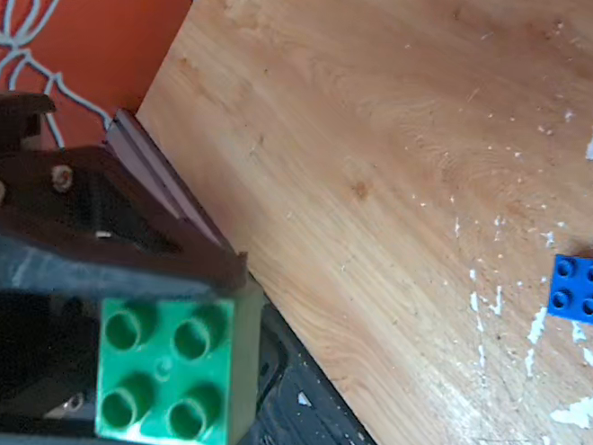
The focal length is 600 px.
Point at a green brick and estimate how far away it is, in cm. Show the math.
Pixel: (175, 349)
Endpoints: (99, 360), (258, 370)
Size in the image = √((258 - 99)² + (370 - 360)²) = 159 px
Actual size ≈ 3.3 cm
Distance = focal length × actual size / size in the image = 600 × 3.3 / 159 = 12.5 cm
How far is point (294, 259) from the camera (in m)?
0.494
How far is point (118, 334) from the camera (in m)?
0.125
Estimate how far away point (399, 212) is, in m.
0.437
